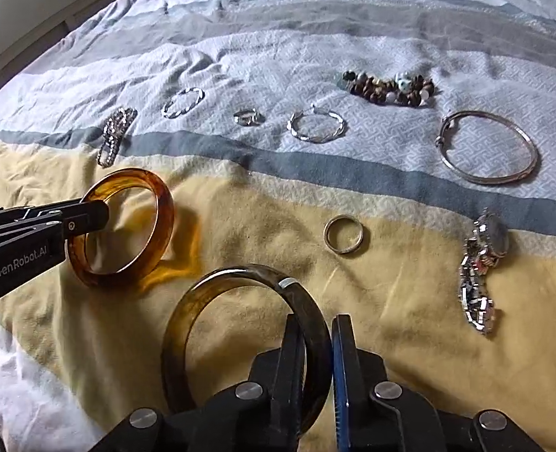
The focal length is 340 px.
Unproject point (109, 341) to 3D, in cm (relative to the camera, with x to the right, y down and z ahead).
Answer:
(-8.8, 5.8, 15.2)

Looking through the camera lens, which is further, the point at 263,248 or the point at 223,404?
the point at 263,248

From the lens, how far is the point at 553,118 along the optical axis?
0.598 feet

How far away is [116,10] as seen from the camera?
77.2cm

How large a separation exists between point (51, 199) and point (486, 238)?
320 mm

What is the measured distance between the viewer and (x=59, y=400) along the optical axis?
14.2cm

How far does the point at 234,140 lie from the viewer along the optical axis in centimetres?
23.1

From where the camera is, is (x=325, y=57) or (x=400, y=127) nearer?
(x=400, y=127)

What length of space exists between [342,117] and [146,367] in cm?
19.8

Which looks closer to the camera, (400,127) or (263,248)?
(263,248)

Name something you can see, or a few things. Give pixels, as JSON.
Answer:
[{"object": "upright dark bangle", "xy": [249, 347]}]

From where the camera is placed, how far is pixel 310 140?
0.712 feet

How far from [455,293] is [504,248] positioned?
38 mm

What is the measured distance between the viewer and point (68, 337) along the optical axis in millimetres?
160

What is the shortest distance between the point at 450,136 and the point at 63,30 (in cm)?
176.0

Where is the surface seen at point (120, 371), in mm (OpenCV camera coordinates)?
(-78, 68, 141)

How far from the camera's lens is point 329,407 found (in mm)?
117

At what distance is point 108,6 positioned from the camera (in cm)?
79.3
